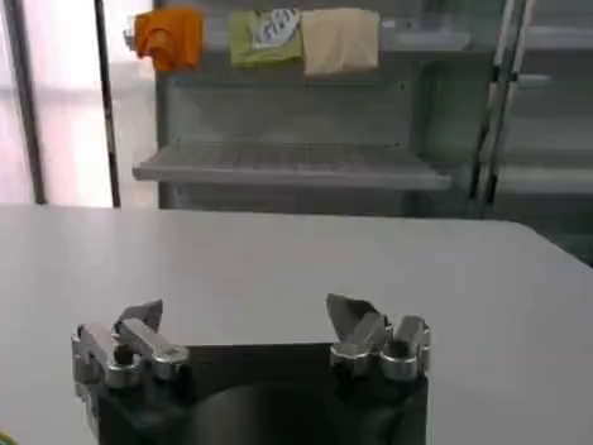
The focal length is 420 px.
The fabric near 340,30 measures 0.19 m across.
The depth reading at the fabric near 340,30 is 1.06 m.
